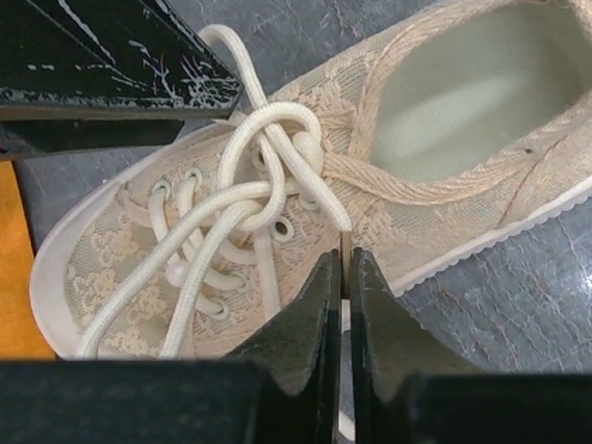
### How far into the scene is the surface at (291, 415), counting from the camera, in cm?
4.5 centimeters

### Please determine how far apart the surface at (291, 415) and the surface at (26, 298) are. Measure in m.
0.279 meters

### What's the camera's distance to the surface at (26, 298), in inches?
11.4 inches

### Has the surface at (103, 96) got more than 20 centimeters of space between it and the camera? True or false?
False

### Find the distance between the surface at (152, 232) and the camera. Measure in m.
0.222 meters

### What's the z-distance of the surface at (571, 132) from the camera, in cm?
12.7 centimeters

